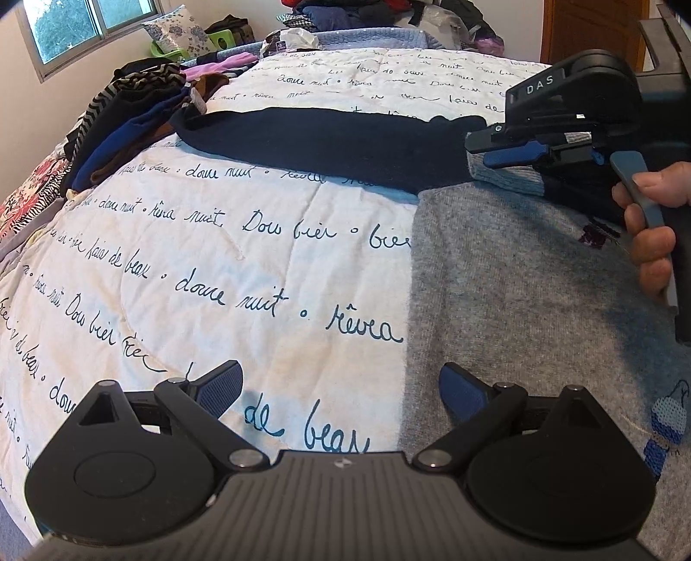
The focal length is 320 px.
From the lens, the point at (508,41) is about 156 centimeters away.
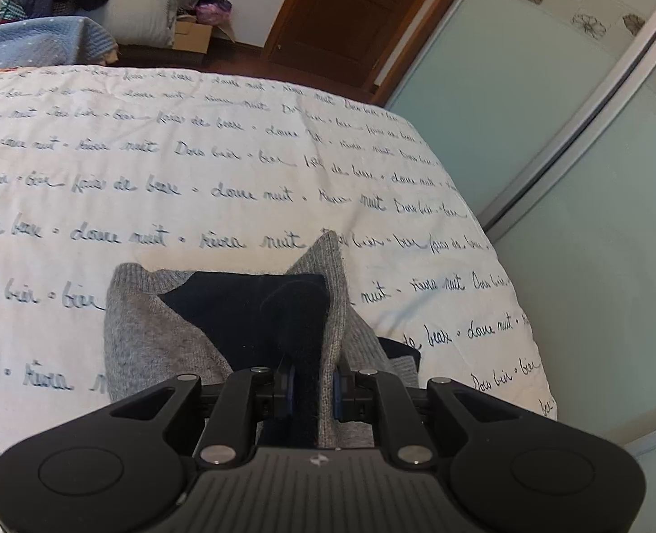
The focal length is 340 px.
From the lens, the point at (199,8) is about 136 centimeters away.
